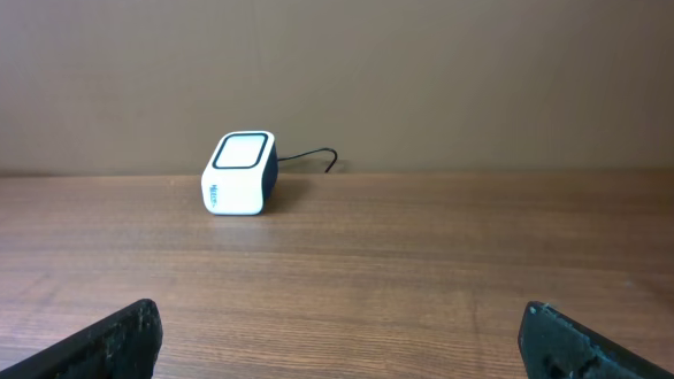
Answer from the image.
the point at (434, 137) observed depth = 61cm
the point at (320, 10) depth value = 54cm
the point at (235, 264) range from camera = 43cm
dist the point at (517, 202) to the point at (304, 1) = 42cm
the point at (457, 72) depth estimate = 56cm
